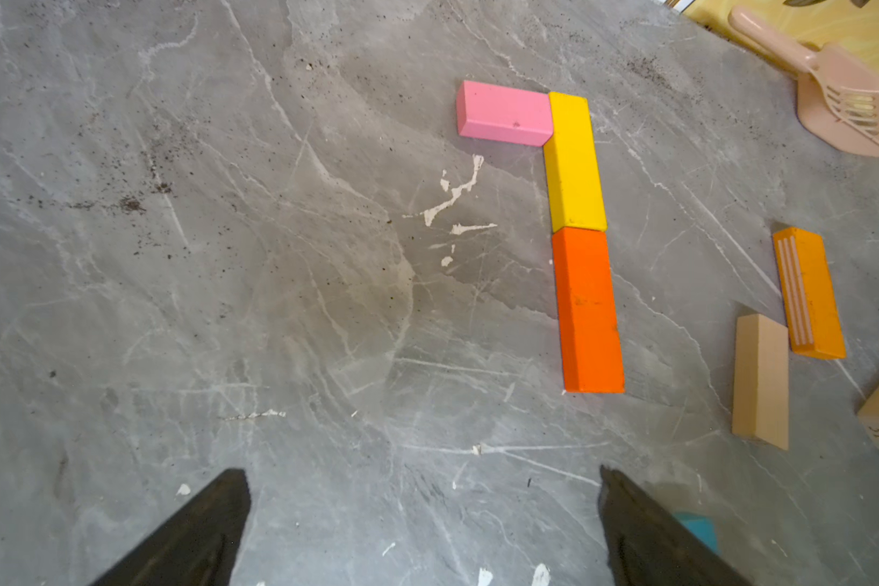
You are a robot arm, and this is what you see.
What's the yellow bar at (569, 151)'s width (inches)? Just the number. 1.3
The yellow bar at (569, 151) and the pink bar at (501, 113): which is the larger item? yellow bar
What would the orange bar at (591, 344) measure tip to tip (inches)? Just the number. 3.5
